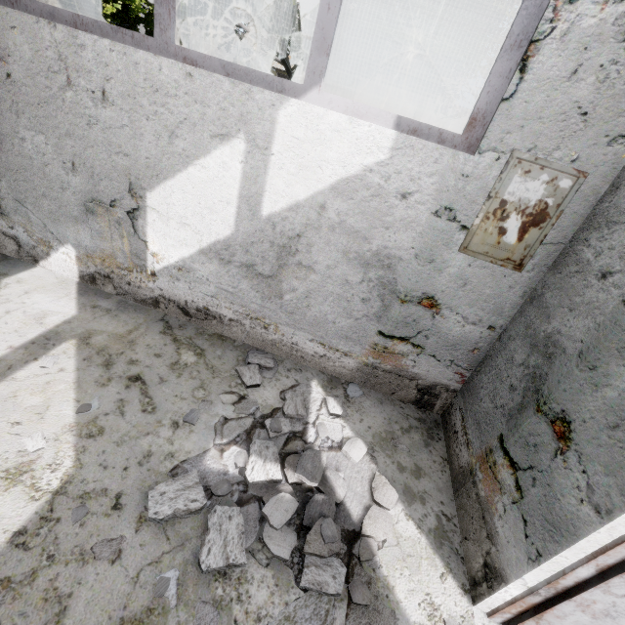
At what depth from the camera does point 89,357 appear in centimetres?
309

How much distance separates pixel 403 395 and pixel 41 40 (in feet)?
16.2

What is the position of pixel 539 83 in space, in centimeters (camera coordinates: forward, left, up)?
(217, -157, 159)

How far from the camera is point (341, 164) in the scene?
8.82 ft

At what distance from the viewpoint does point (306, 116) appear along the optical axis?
2.58 m

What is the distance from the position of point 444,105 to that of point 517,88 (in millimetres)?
6806

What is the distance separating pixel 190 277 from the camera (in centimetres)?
360

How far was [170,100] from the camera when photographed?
2.75 meters

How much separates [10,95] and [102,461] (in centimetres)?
358

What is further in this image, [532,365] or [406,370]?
[406,370]

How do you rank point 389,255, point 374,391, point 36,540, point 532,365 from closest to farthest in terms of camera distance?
point 36,540 < point 532,365 < point 389,255 < point 374,391

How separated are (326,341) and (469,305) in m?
1.53

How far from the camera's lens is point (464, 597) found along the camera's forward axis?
2.25 metres

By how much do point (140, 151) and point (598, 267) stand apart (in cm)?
396

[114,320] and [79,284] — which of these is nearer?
[114,320]

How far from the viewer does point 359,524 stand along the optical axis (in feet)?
8.05

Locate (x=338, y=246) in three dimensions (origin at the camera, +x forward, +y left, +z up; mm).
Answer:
(3037, -252, 641)

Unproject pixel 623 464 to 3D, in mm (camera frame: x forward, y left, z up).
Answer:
(1573, -1566, -764)

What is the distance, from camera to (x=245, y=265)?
3361 mm

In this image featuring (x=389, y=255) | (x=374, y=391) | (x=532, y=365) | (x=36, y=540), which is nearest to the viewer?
(x=36, y=540)

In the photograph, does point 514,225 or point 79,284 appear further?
point 79,284

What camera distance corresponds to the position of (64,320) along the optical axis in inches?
134

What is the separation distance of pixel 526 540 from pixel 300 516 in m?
1.51
